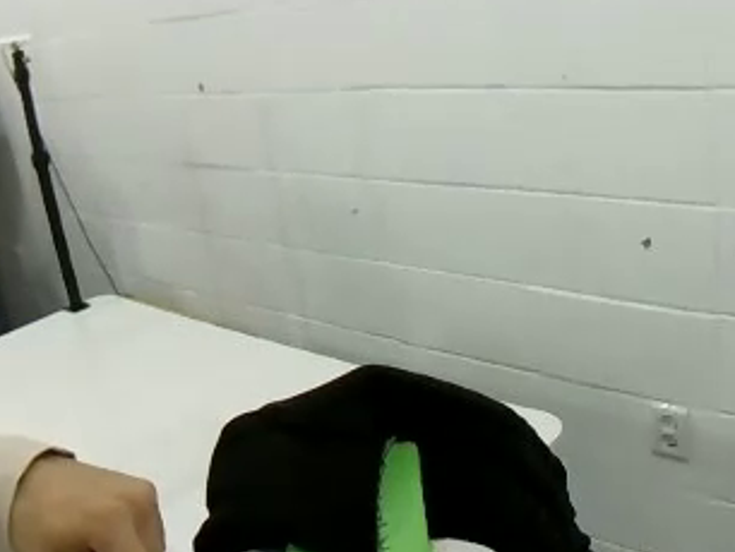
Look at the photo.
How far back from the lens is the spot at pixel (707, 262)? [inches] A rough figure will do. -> 44 in
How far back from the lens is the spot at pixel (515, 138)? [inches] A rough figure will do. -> 48 in
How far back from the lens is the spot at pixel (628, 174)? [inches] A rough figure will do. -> 45 in
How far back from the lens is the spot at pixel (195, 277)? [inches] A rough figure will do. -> 74 in
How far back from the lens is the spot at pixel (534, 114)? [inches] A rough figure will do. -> 47 in
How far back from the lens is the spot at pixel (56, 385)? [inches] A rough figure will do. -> 54 in
